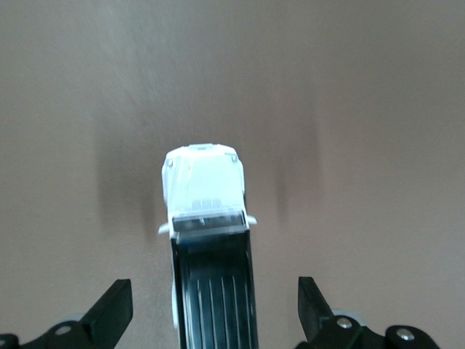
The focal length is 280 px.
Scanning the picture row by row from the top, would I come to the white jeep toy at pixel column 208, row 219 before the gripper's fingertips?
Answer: yes
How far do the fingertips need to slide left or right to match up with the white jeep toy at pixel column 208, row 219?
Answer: 0.003 m to the left
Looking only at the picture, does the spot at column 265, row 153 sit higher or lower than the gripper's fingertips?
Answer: higher
